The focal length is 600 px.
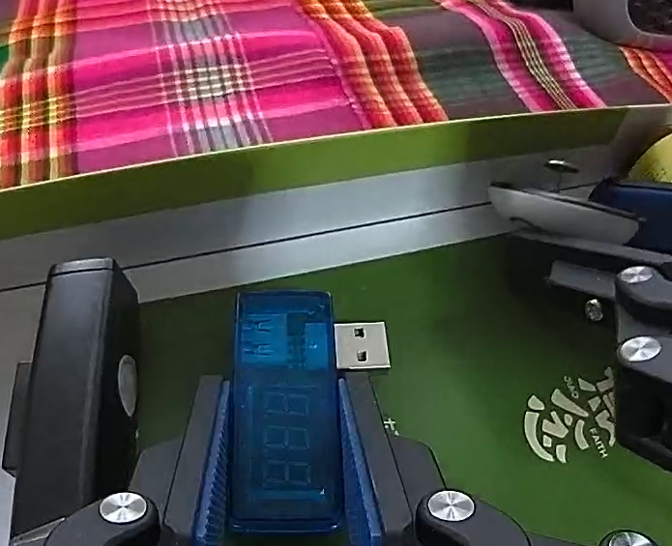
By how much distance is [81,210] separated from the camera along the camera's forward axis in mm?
125

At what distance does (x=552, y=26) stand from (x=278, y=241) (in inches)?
7.19

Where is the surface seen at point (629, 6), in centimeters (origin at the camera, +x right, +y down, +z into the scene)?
(13.5, -11.6, 22.5)

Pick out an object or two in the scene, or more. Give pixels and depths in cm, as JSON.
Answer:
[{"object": "green cardboard box lid", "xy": [184, 172], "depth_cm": 12.9}]

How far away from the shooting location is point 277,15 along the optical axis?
236mm

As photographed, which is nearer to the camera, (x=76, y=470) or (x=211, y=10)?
(x=76, y=470)

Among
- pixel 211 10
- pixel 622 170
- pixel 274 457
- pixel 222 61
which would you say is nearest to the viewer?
pixel 274 457

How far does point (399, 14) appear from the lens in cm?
24.6

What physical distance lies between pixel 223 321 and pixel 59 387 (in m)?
0.050

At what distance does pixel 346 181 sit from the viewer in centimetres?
14.8

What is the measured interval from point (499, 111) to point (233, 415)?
0.156m

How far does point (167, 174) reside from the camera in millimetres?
127

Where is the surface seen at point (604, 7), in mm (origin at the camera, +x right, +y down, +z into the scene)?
(125, -118, 233)

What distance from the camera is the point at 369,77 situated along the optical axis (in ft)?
0.702

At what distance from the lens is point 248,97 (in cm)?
20.2

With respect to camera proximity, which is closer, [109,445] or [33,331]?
[109,445]

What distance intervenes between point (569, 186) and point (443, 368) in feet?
0.263

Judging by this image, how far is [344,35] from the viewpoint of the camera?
0.728 feet
